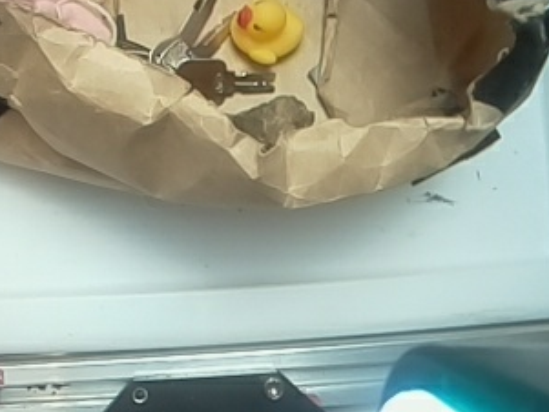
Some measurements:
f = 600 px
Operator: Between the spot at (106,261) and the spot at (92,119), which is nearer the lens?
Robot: The spot at (92,119), by the look of it.
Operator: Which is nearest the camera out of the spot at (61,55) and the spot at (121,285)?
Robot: Going with the spot at (61,55).
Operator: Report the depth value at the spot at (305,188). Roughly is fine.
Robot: 0.19 m from the camera.
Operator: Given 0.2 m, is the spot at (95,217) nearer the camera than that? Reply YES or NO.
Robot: NO
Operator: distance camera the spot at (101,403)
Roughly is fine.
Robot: Depth: 0.27 m.
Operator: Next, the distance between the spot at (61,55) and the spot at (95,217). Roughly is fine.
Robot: About 0.11 m, straight-line.
